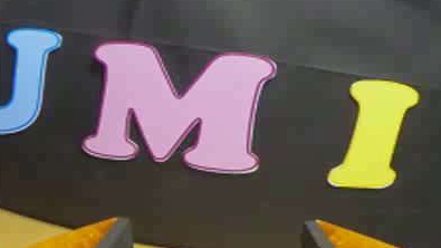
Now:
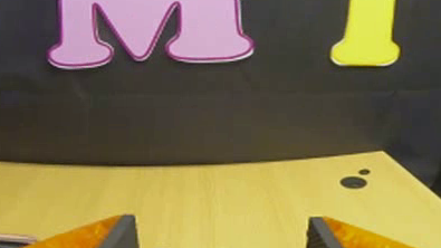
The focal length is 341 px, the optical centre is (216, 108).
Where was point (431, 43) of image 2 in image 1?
[430, 168]
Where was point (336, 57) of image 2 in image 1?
[333, 179]
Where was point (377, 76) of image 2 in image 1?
[371, 195]
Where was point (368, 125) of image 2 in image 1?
hidden
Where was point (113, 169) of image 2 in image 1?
hidden
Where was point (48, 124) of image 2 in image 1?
[72, 193]
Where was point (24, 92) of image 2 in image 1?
[57, 165]
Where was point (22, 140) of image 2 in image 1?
[46, 199]
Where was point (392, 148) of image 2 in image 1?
out of view
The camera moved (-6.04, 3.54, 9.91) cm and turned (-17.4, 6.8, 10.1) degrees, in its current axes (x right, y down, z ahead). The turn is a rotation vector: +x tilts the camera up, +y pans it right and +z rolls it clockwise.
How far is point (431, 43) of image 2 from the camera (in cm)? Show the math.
In image 1: (430, 168)
Lens distortion: too large to triangulate
Depth ~ 65.4 cm
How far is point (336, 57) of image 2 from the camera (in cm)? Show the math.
In image 1: (333, 179)
Lens distortion: too large to triangulate
Depth ~ 64.5 cm
